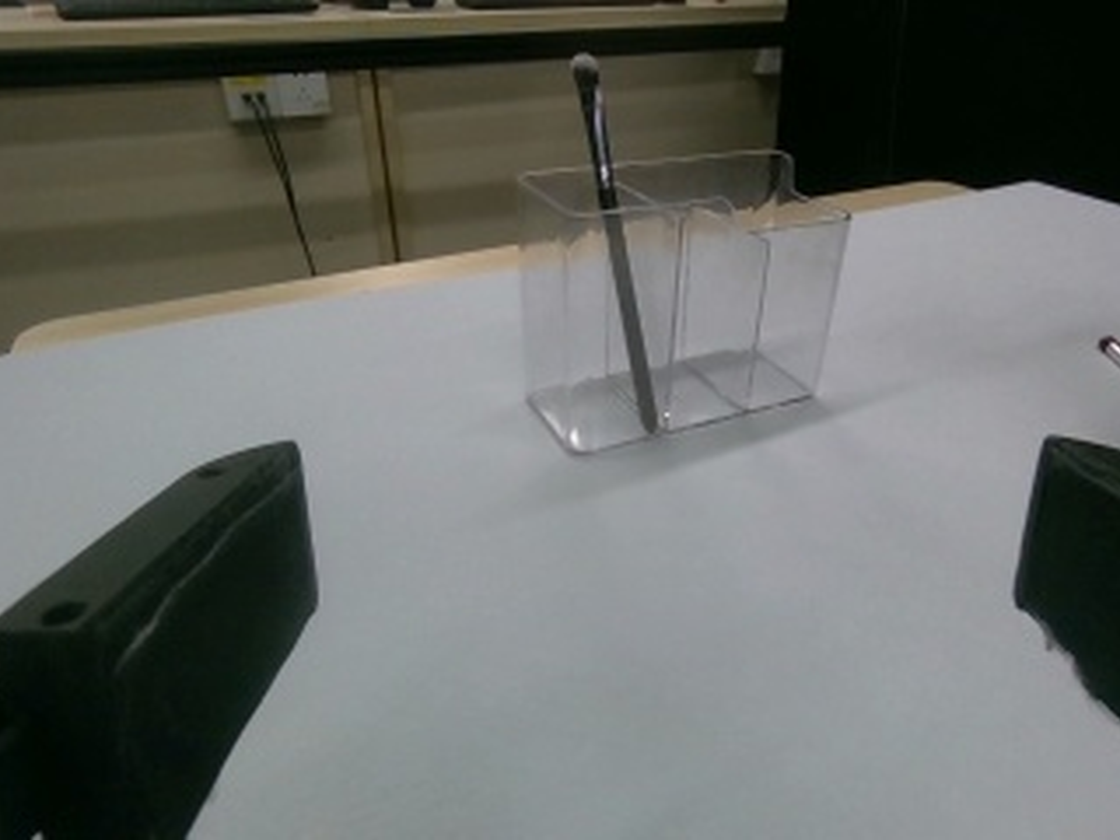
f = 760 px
1. With pixel columns counted from the left edge, is the centre column minus the organizer at [733, 246]'s column negative or positive?
negative
2. Moving the organizer at [733, 246] which way, right or left, would make it more off-centre in the picture?
right
